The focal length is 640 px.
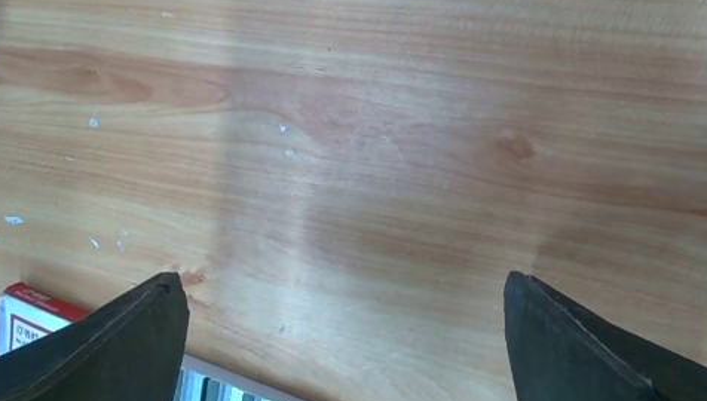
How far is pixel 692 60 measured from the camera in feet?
0.457

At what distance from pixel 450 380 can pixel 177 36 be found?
0.412ft

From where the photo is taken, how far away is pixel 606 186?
0.150m

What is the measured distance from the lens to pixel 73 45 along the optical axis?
203mm

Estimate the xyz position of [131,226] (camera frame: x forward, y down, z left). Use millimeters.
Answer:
(205, 9, 72)

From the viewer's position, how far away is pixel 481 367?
168 mm

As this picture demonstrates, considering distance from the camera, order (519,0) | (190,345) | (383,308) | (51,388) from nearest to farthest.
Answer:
(51,388), (519,0), (383,308), (190,345)

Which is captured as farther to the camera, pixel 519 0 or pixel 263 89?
pixel 263 89

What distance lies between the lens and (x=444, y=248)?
0.167 metres

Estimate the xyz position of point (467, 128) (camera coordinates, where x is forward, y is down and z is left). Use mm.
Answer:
(160, -18, -28)

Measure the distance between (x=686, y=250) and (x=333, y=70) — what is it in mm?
97

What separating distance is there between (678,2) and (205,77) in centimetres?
12.3

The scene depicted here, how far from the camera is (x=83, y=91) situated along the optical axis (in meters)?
0.204

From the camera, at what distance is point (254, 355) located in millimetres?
195

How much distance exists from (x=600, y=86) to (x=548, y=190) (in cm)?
2.7

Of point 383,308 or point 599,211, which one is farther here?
point 383,308

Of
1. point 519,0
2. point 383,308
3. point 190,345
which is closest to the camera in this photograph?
point 519,0

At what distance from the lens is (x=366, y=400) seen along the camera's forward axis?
0.599 ft

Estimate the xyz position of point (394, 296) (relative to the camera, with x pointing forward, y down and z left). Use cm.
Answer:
(17.4, 2.6, -1.1)

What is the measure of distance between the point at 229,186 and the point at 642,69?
11.4 centimetres

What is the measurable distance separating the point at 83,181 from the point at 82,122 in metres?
0.020

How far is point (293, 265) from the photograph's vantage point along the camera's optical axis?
7.28 inches
